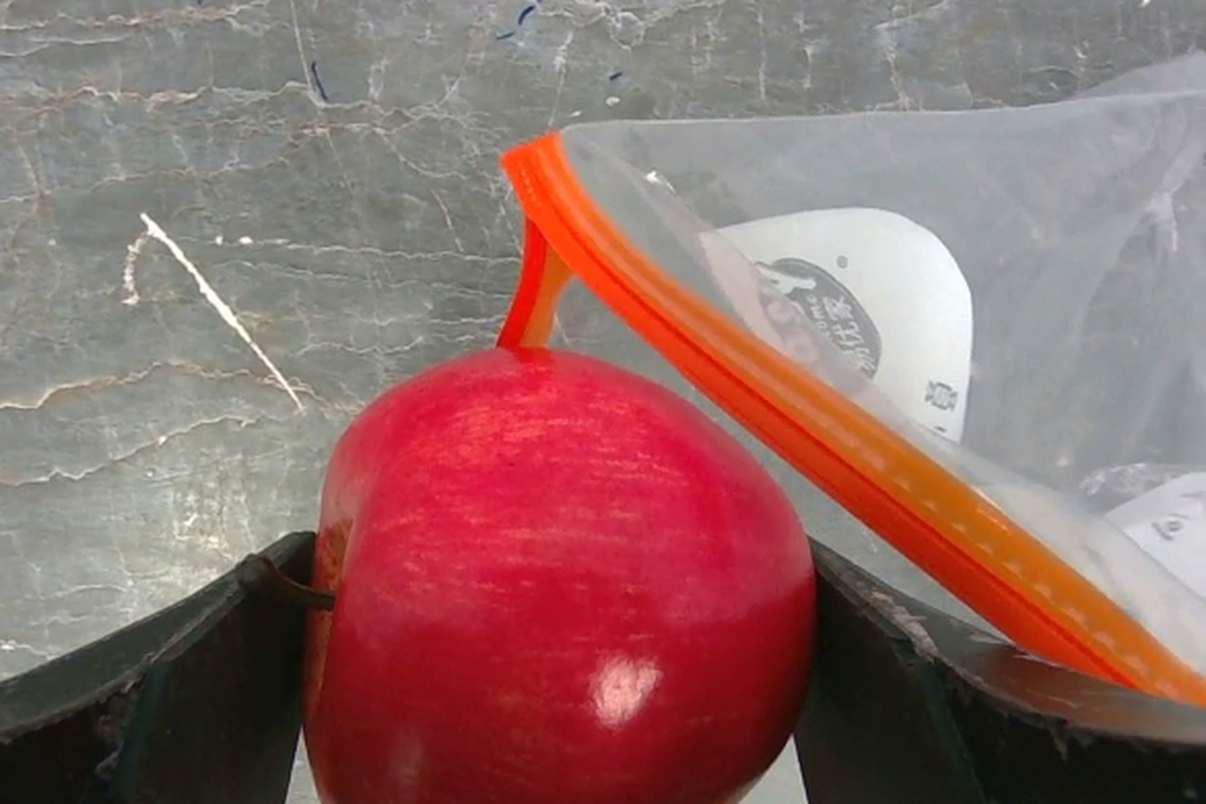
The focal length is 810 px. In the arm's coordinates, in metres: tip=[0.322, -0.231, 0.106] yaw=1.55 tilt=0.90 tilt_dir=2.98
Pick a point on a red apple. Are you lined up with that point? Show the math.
Red apple: pixel (557, 615)
Going straight down, the gripper lands at: (546, 551)
Gap right in the image: about -0.008 m
Gap up in the image: about -0.001 m
Image right, in the arm's axes = (cos(yaw), sin(yaw)) = (cos(1.55), sin(1.55)) = (0.021, 1.000)
Image up, in the arm's axes = (-sin(yaw), cos(yaw)) = (-1.000, 0.021)
Move = gap right * image right + gap up * image up = -0.008 * (0.021, 1.000) + (-0.001) * (-1.000, 0.021) = (0.001, -0.008) m
Goal = tip + move = (0.322, -0.231) + (0.001, -0.008) = (0.323, -0.239) m
Distance to move = sqrt(0.001^2 + (-0.008)^2) = 0.008 m
Lined up (within 0.02 m)? 0.008 < 0.02, so yes
